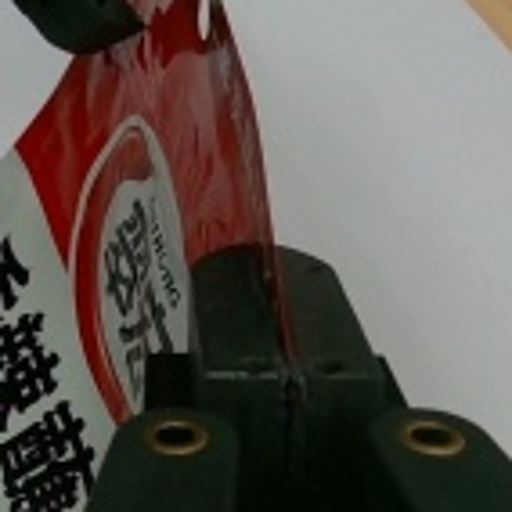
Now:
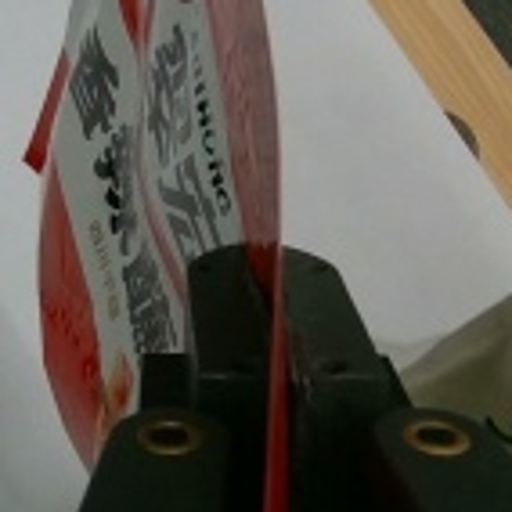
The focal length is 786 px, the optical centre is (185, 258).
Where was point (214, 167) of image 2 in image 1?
moved
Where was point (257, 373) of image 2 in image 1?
on the gripper
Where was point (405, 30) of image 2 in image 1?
out of view
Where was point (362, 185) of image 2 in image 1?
out of view
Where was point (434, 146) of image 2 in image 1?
out of view
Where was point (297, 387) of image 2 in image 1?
on the gripper
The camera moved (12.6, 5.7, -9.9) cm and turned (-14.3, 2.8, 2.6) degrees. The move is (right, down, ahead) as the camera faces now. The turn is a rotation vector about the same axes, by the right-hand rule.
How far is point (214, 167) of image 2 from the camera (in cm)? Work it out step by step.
In image 1: it moved, so can't triangulate
Estimated depth ~ 11.8 cm
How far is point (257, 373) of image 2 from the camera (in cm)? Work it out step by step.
In image 1: it moves with the camera, so can't triangulate
Estimated depth ~ 8.1 cm
